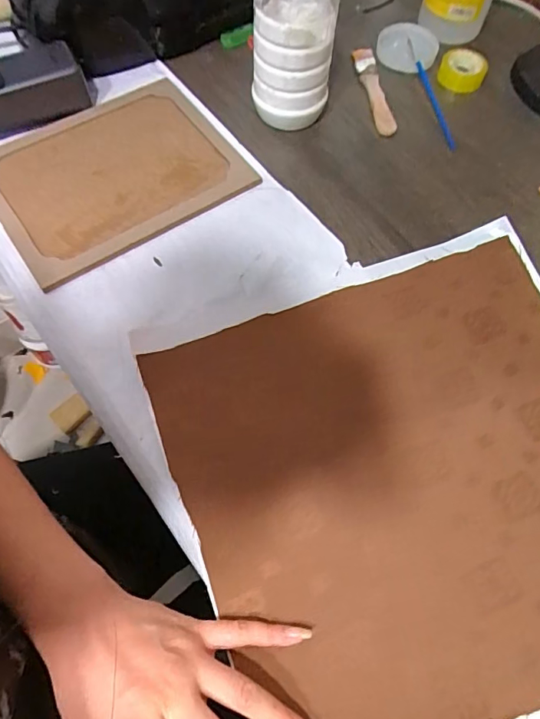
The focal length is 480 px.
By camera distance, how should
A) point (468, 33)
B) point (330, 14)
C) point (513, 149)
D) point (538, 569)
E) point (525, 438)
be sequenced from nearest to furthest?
point (538, 569)
point (525, 438)
point (330, 14)
point (513, 149)
point (468, 33)

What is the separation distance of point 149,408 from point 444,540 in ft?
0.787

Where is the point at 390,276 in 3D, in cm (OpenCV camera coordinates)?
(11.0, -7.6, 44.1)

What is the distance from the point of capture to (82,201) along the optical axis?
464 millimetres

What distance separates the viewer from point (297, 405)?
1.284ft

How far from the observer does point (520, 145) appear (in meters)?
0.507

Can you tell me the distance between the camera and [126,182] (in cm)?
47.2

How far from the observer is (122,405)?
38.7cm

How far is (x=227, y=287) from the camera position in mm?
428

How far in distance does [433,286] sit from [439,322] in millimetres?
37

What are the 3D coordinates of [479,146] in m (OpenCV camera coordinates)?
(0.217, -0.220, 0.500)

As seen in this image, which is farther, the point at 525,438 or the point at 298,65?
the point at 298,65

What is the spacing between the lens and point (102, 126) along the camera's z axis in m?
0.506

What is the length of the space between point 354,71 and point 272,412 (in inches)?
16.38

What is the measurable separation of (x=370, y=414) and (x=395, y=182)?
0.244m

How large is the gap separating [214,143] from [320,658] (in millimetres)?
461

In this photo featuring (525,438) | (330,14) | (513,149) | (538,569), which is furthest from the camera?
(513,149)

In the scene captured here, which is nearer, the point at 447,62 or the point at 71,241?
the point at 71,241

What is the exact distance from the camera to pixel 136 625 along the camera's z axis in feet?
0.992

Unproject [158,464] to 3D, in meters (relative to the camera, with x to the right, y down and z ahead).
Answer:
(-0.084, 0.079, 0.366)

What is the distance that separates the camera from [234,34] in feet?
1.836

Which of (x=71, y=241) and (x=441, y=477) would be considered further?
(x=71, y=241)

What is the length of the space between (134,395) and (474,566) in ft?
0.917
